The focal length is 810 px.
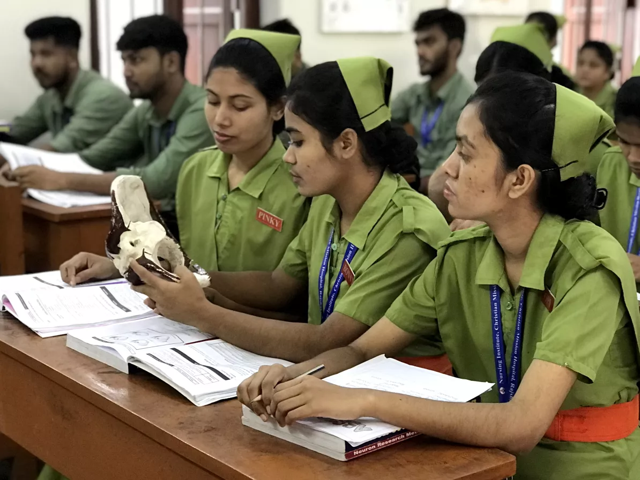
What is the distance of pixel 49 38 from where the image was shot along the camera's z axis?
420cm

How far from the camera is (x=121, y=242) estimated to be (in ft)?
5.05

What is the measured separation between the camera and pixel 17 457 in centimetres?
243

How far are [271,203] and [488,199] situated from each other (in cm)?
85

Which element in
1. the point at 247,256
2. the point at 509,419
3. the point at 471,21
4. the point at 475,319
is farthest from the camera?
the point at 471,21

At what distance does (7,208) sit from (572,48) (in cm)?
536

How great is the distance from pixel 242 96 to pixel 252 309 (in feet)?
1.76

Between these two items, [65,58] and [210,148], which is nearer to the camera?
[210,148]

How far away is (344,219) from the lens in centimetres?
176

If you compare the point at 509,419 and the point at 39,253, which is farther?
the point at 39,253

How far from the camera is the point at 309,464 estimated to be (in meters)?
1.07

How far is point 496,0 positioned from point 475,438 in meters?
5.24

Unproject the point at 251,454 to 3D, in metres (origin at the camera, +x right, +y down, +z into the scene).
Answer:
(-0.09, 0.29, 1.11)

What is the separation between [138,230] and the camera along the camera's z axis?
1.56 meters

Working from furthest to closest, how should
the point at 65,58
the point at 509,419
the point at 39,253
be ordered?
the point at 65,58 > the point at 39,253 > the point at 509,419

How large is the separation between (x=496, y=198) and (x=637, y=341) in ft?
1.07

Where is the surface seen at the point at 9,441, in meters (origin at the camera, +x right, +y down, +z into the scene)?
(-0.94, 0.61, 2.46)

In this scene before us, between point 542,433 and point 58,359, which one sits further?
point 58,359

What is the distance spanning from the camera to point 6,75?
14.3ft

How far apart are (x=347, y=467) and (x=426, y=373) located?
294mm

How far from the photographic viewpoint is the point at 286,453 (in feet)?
3.63

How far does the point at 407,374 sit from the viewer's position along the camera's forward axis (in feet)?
4.25

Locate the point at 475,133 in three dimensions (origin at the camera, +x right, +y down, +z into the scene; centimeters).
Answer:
(25, -18, 132)
